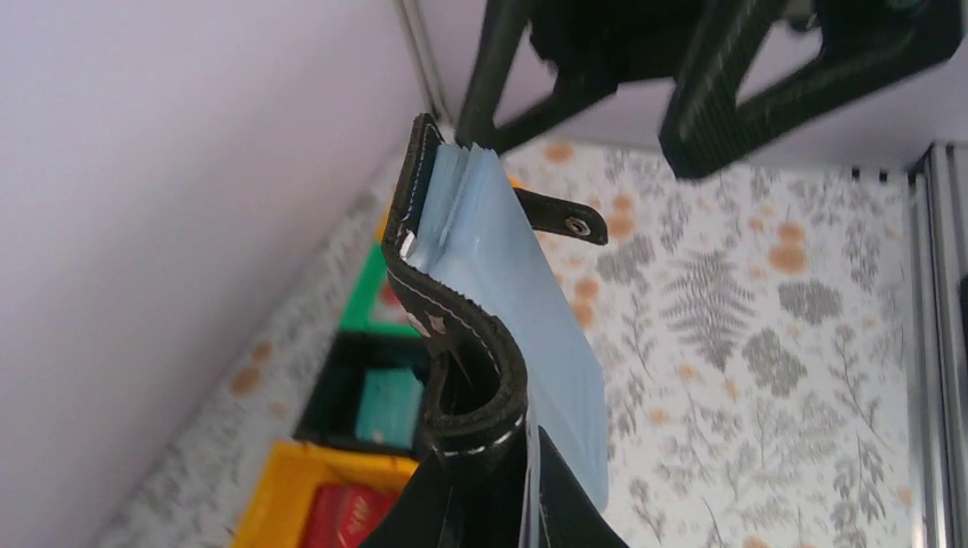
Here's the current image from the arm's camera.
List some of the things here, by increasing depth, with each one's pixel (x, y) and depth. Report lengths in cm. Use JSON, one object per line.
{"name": "yellow bin", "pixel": [276, 515], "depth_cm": 44.9}
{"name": "red object", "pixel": [340, 515], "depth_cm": 46.4}
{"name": "teal object", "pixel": [388, 412], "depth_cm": 52.1}

